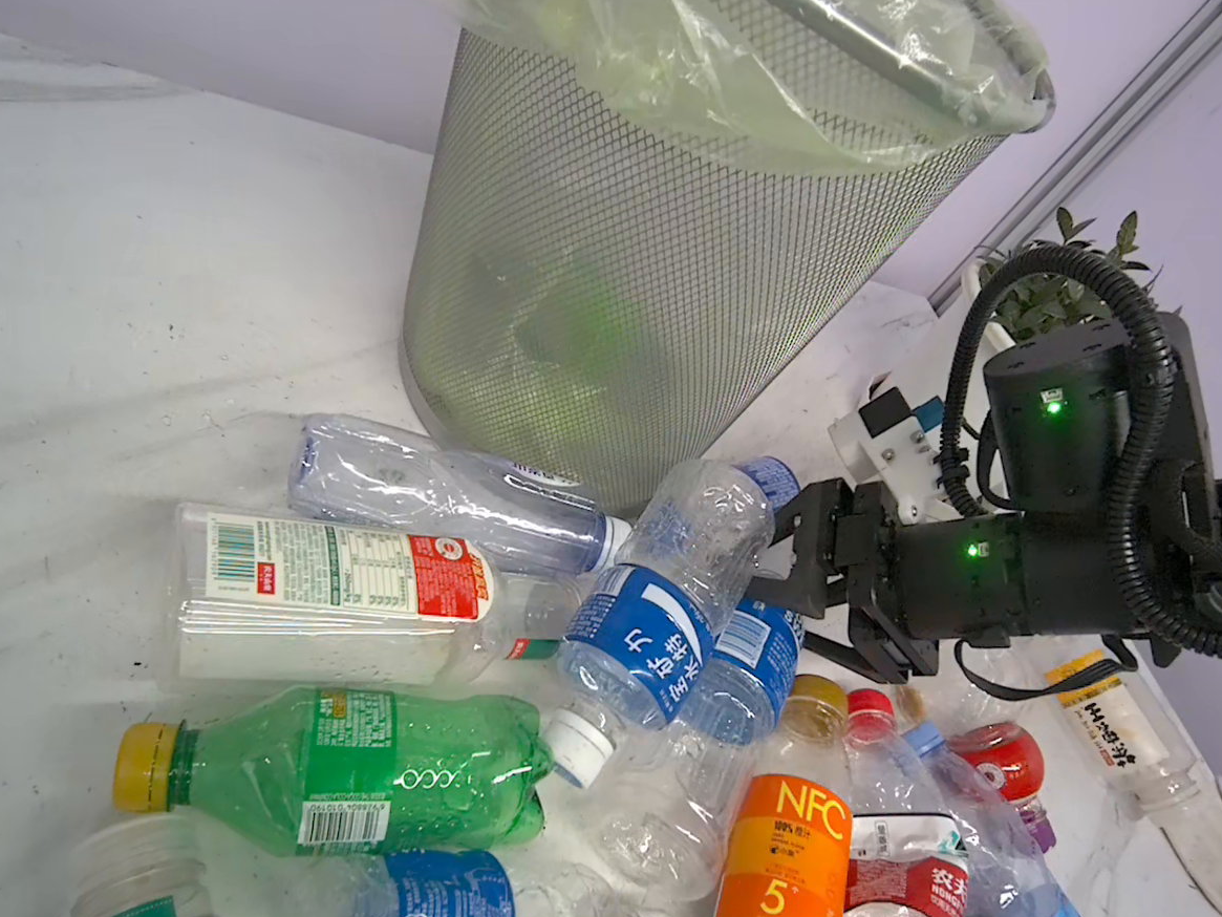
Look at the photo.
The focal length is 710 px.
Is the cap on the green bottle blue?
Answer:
No, it isn't.
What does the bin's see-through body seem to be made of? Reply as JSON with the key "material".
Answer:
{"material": "metal mesh"}
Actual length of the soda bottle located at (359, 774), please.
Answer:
15.8 cm
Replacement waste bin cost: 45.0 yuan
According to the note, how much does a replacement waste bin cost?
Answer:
A replacement waste bin costs 45.0 yuan.
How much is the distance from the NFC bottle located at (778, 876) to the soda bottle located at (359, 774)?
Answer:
18.4 cm
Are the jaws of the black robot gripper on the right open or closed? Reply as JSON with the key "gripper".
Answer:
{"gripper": "open"}
